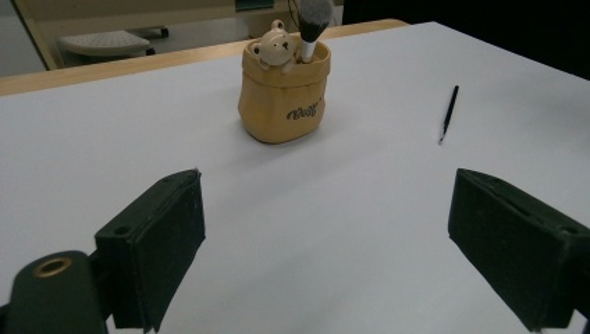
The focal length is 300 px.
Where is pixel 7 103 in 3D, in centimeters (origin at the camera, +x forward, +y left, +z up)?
(30.6, 29.4, 6.4)

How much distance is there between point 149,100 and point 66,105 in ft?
0.266

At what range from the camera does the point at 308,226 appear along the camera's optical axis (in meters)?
0.223

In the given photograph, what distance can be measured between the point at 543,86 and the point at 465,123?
7.95 inches

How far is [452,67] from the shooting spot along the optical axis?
467 mm

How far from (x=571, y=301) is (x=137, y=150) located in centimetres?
29.0

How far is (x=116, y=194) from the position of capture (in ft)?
0.757

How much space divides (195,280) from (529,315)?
6.62 inches

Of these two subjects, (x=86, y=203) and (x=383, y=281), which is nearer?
(x=383, y=281)

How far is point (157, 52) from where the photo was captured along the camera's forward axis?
1.817 m

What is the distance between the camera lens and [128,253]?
0.061 metres

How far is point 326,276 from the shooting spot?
7.66 inches

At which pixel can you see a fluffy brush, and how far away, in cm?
(313,21), 19.0 cm

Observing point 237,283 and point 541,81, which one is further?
point 541,81

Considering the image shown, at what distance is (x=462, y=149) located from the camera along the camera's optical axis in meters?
0.309

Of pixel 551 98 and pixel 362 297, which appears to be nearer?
pixel 362 297

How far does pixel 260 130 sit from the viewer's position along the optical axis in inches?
10.86

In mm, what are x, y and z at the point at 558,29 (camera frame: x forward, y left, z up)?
(929, -814, 424)
